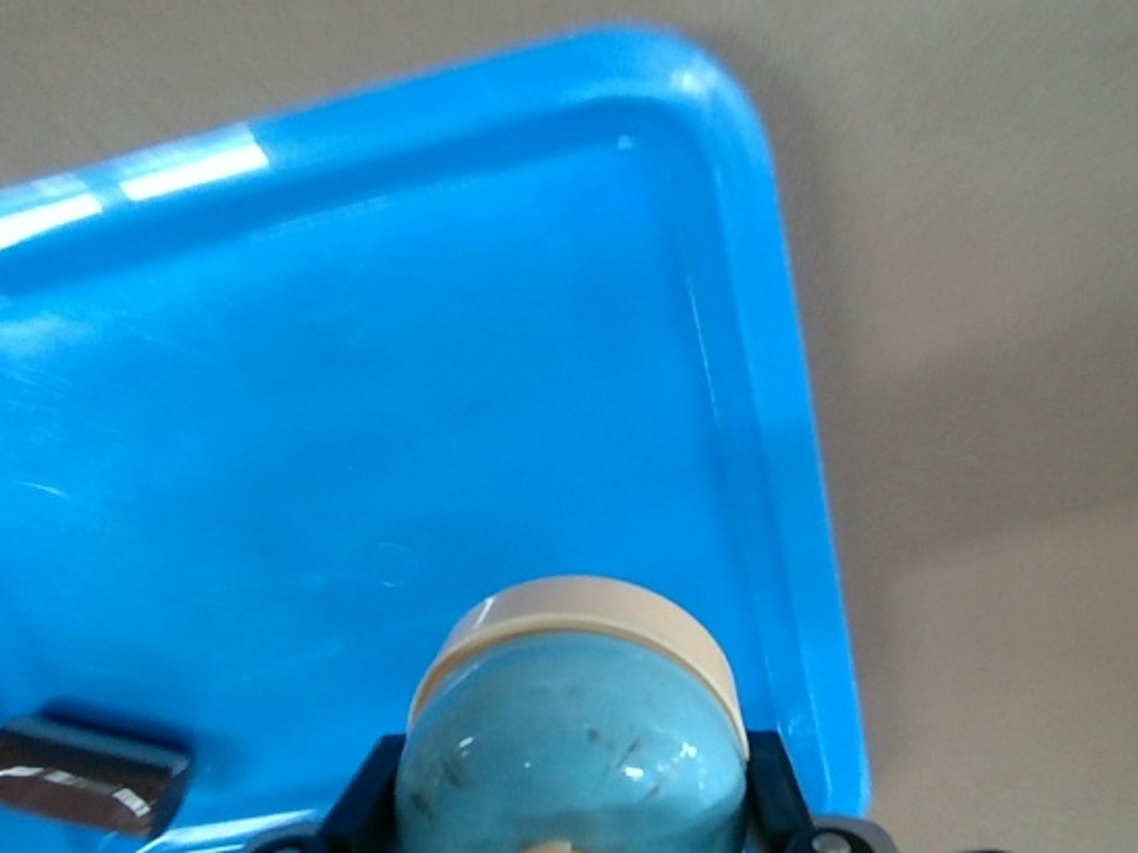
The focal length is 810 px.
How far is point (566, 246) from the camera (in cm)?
22.2
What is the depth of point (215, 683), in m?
0.283
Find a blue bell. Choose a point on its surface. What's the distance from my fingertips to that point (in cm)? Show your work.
Where the fingertips would meet: at (577, 766), depth ≈ 16.4 cm
Blue bell: at (577, 781), depth ≈ 11.3 cm
Forward = object depth - fingertip depth = 11.3 - 16.4 = -5.1 cm
Right of the fingertips ≈ 0.3 cm
Down from the fingertips ≈ -1.6 cm
Total distance = √(forward² + right² + down²) = √((-5.1)² + 0.3² + (-1.6)²) = 5.4 cm
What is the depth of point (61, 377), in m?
0.242
